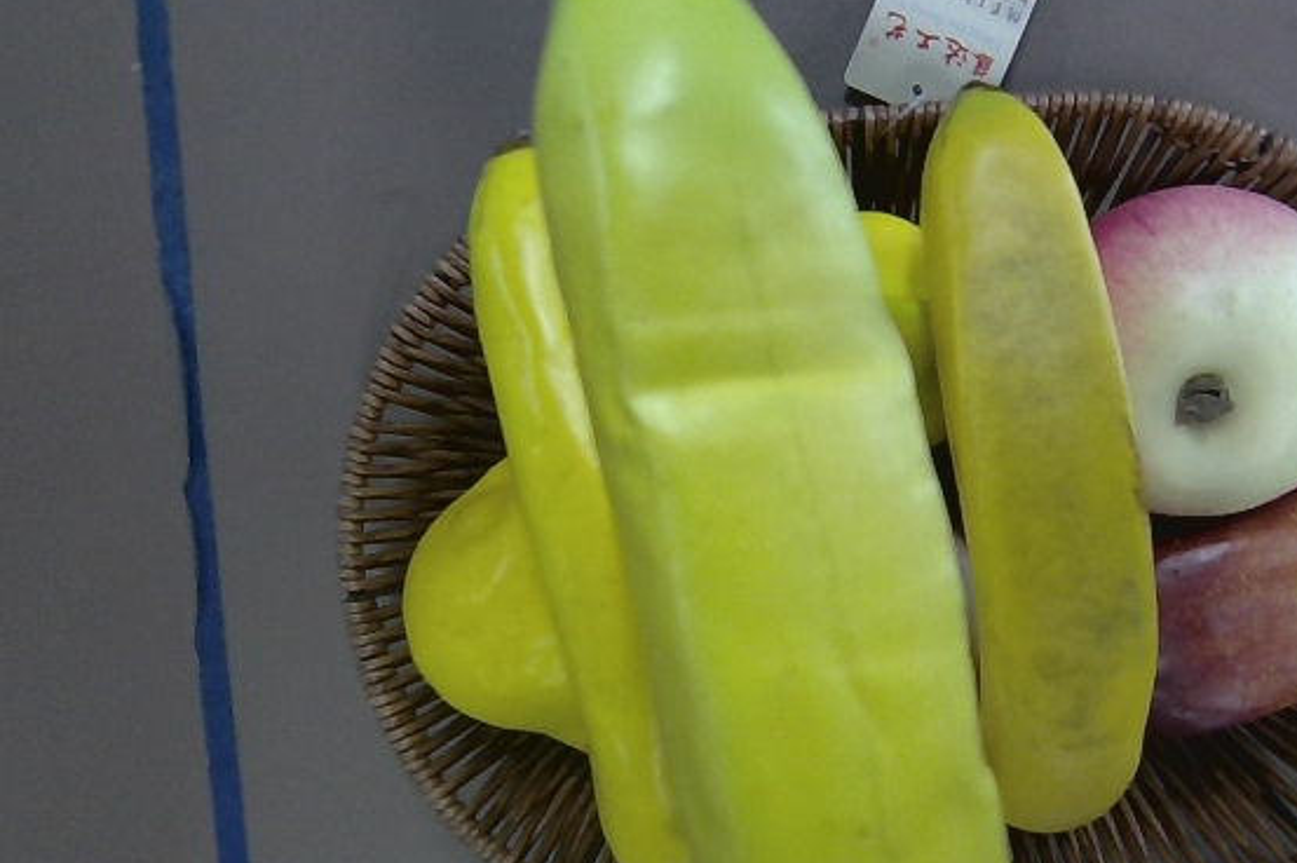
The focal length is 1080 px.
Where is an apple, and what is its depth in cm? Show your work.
Position in the image: (1237, 310)
Edge pixels: (1212, 187), (1273, 497)
Apparent size = sqrt((1273 - 1212)**2 + (497 - 187)**2) = 316 px
True size ~ 7.6 cm
Depth = focal length * true size / apparent size = 1080 * 7.6 / 316 = 26.0 cm
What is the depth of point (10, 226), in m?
0.334
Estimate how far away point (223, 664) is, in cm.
34.3
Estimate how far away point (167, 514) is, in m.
0.340
